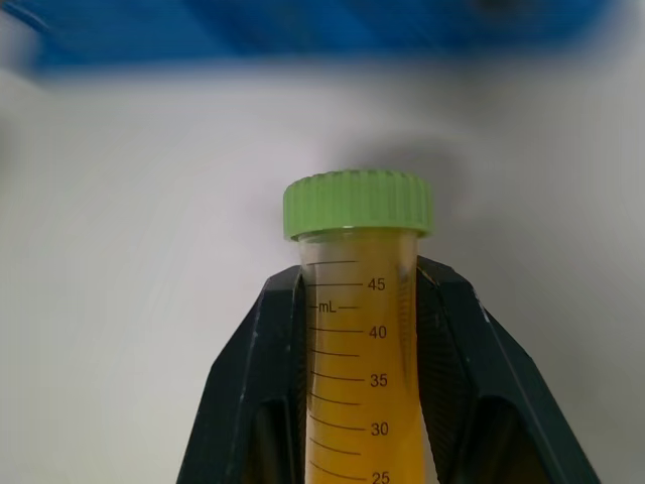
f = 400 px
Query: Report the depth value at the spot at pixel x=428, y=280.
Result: Its depth is about 8.3 centimetres.
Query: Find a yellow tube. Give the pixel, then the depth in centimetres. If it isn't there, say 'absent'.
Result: x=360, y=334, 8.2 centimetres
